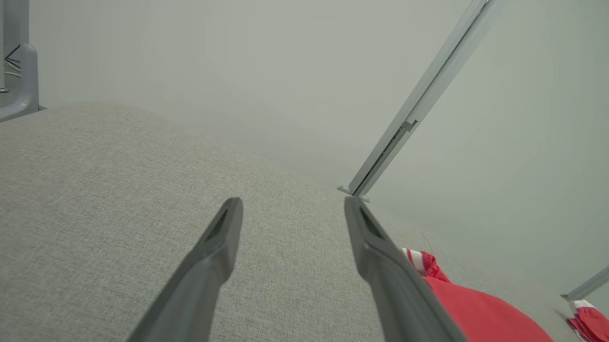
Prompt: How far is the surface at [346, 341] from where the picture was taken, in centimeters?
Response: 19.5cm, roughly.

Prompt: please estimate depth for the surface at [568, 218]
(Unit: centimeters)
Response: Estimated at 82.4cm.

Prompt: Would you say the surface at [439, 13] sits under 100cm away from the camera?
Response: yes

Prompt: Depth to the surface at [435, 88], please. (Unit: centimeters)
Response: Around 67.0cm.

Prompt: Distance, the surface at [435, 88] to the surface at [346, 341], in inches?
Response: It comes to 26.0in.

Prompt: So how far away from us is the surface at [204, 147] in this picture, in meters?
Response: About 0.366m from the camera.

